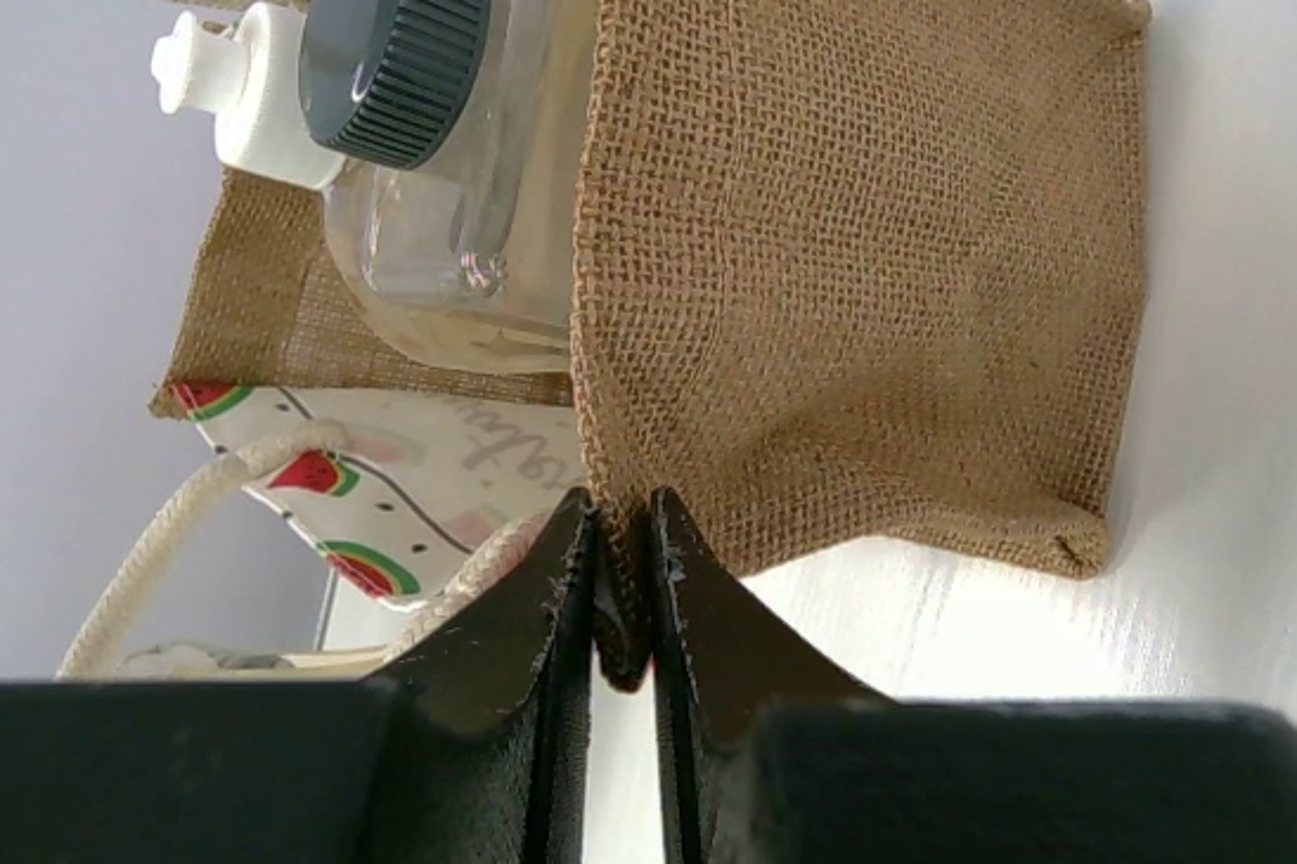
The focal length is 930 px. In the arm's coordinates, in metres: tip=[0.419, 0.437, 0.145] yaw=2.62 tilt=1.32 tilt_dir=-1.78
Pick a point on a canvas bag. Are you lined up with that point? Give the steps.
Canvas bag: at (862, 228)
Where the gripper would land if it went straight down: (1007, 558)
Offset right in the picture: about 0.030 m (as if seen from straight overhead; perspective puts the point's pixel left of the landing spot)
Offset up in the picture: about 0.046 m
Picture right, in the arm's axes = (cos(yaw), sin(yaw)) = (cos(2.62), sin(2.62)) = (-0.867, 0.498)
Picture up, in the arm's axes = (-sin(yaw), cos(yaw)) = (-0.498, -0.867)
Move = offset right * picture right + offset up * picture up = 0.030 * (-0.867, 0.498) + 0.046 * (-0.498, -0.867) = (-0.049, -0.025) m
Goal = tip + move = (0.419, 0.437) + (-0.049, -0.025) = (0.370, 0.412) m
Distance to move = sqrt((-0.049)^2 + (-0.025)^2) = 0.055 m
Lined up (within 0.02 m)? 0.055 >= 0.02, so no
